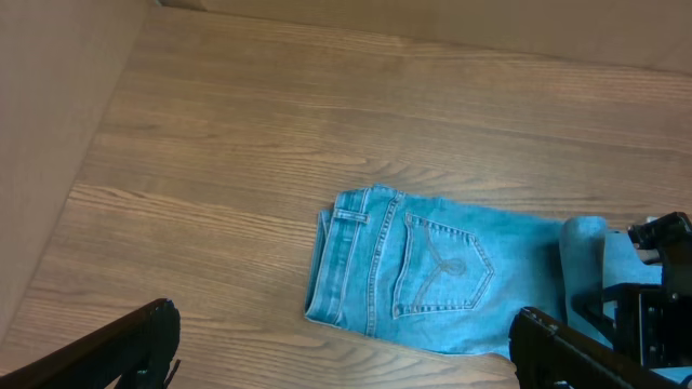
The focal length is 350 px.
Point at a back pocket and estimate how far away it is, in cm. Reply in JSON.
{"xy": [443, 281], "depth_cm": 49.9}
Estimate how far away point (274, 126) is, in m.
0.597
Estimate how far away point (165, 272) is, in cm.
52.7
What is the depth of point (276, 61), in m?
0.638
